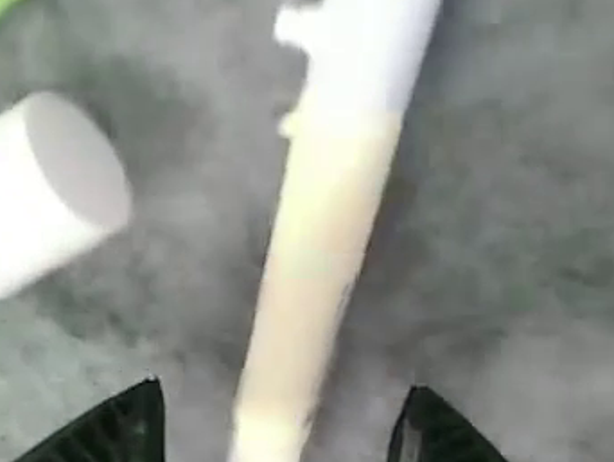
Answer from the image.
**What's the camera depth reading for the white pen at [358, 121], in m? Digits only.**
0.099

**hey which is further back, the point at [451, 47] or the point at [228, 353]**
point at [228, 353]

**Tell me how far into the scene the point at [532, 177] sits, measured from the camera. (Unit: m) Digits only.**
0.110

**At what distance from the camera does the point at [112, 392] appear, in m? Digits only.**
0.136

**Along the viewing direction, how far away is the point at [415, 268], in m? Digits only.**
0.118

